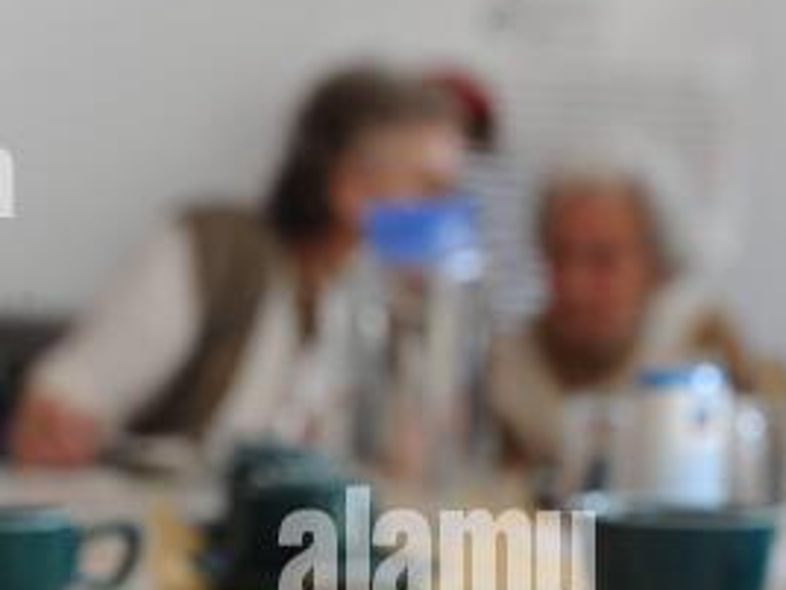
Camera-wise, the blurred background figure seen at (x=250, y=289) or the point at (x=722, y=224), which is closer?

The blurred background figure seen at (x=250, y=289).

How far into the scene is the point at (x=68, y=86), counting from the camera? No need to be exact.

~3.1 metres.

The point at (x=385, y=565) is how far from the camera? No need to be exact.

~1.4 metres.

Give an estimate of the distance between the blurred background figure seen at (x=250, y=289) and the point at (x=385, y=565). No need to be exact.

~1.6 metres.

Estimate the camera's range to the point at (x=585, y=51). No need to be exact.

~3.4 metres.

